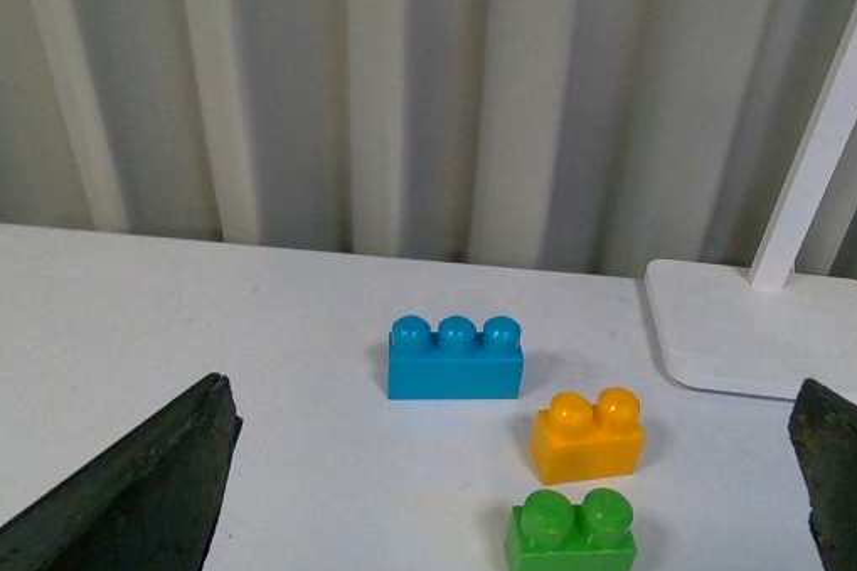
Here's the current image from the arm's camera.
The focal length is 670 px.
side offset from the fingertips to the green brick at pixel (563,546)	Right by 54mm
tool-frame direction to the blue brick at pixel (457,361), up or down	Down
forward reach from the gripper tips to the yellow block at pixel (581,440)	234mm
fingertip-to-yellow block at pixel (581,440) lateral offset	Right by 76mm
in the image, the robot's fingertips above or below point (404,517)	Above
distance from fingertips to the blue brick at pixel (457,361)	379mm
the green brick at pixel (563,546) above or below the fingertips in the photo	Below
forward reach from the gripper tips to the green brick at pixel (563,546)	158mm
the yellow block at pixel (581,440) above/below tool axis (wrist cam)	Down by 234mm
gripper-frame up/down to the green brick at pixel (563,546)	Down by 237mm
